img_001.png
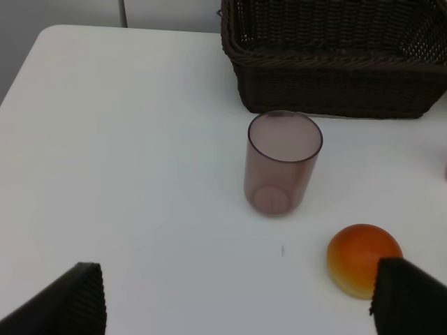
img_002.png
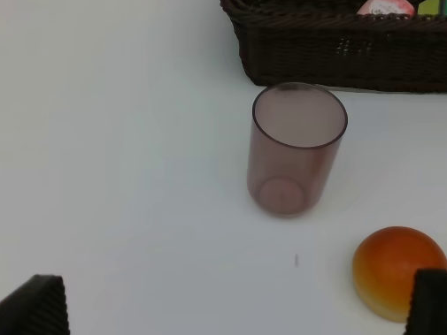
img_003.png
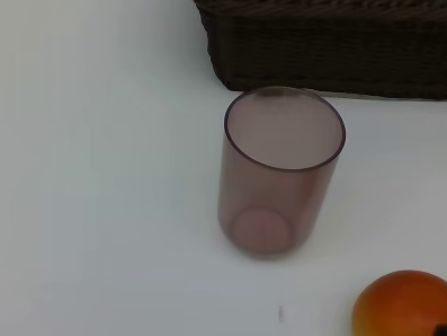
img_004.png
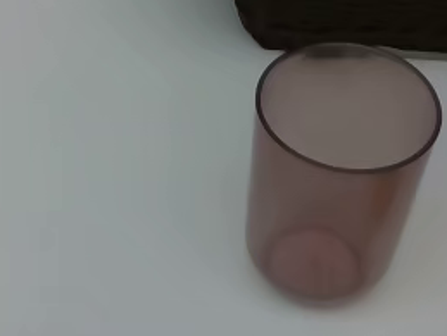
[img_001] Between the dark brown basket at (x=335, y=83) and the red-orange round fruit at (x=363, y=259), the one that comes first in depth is the red-orange round fruit.
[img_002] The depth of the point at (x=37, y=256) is 426 mm.
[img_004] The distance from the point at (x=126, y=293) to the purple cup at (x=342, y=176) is 126 mm.
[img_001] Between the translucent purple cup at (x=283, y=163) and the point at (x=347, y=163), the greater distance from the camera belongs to the point at (x=347, y=163).
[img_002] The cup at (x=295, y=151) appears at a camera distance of 380 mm.
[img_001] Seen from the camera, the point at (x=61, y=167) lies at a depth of 490 mm.
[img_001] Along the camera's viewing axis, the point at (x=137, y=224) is 445 mm out.
